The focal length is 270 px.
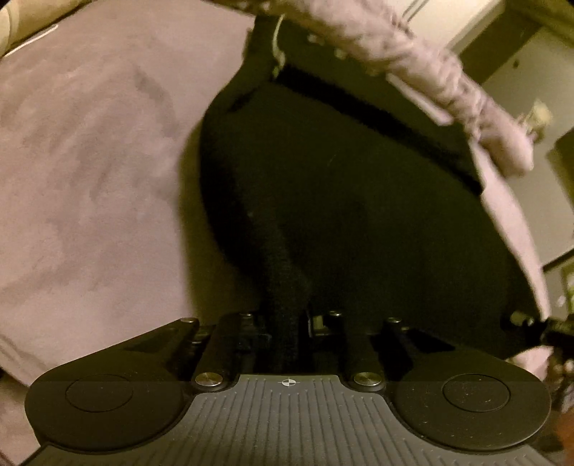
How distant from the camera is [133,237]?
0.16m

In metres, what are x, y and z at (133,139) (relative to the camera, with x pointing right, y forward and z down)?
(-0.124, 0.183, -0.080)

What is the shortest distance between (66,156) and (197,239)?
0.13 metres

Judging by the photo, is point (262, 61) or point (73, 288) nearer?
point (73, 288)

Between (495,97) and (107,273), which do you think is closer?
(107,273)

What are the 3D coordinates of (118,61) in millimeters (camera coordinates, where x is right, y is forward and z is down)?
(-190, 209, -200)

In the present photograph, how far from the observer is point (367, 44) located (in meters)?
0.52

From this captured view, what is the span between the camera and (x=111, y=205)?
15.7 cm

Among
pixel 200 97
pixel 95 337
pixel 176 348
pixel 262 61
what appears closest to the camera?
pixel 176 348

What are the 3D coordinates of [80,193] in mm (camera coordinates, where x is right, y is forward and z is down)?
(-146, 147, -32)

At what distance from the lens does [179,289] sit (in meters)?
0.16

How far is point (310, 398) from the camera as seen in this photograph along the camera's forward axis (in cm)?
5.5

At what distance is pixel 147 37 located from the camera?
250mm

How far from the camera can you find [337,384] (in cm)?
6.0

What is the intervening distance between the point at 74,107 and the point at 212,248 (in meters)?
0.19

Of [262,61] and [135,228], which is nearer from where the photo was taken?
[135,228]

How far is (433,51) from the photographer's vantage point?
0.83m

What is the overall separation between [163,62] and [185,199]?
0.20 meters

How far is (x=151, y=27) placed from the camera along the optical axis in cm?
26.6

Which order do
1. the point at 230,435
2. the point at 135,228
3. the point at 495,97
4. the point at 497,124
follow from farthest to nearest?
the point at 495,97 → the point at 497,124 → the point at 135,228 → the point at 230,435

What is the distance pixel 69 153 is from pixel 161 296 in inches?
5.38

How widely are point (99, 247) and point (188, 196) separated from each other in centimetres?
7.5

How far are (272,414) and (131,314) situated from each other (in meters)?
0.13
